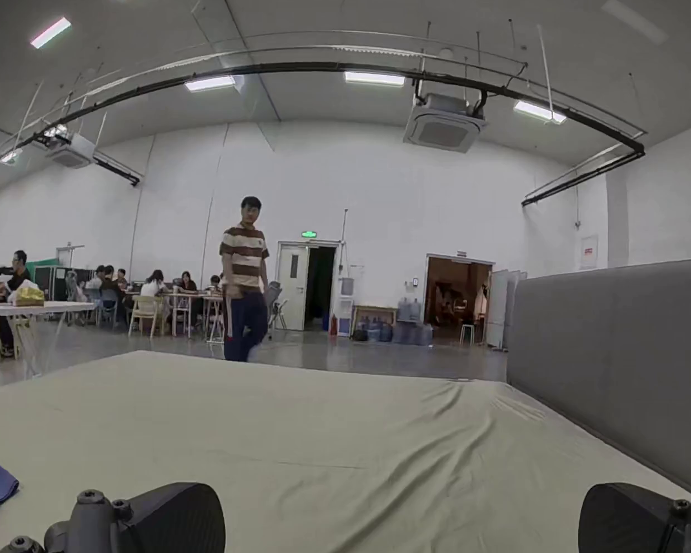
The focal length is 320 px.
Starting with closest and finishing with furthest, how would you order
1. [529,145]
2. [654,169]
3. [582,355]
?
[582,355] < [654,169] < [529,145]

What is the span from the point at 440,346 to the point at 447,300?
5.581 ft

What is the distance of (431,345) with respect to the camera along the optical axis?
6449 mm

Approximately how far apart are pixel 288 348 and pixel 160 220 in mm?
5515

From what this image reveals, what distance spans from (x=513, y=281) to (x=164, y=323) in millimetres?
6891

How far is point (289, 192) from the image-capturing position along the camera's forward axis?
7464mm

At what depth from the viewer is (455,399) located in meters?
1.044

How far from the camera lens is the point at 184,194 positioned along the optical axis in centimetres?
763.9

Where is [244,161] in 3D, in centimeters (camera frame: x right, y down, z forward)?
(-259.6, -294.6, 760.0)

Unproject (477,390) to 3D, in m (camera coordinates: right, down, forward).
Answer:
(0.543, 0.463, 1.159)

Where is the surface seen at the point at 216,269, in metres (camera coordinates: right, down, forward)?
(-3.139, -0.257, 7.416)

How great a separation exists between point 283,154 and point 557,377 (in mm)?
7829

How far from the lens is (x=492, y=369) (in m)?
4.298

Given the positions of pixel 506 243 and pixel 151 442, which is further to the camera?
pixel 506 243

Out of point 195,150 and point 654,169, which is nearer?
point 654,169

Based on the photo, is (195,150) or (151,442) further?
(195,150)

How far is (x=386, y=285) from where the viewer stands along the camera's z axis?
7.161 meters

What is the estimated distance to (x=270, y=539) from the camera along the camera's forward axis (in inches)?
12.88

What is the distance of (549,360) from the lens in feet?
3.145

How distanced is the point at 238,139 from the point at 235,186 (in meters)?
1.339

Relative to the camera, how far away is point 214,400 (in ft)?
2.960

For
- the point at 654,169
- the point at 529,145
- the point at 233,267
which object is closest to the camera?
the point at 233,267

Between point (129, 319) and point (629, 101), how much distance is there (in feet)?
33.543
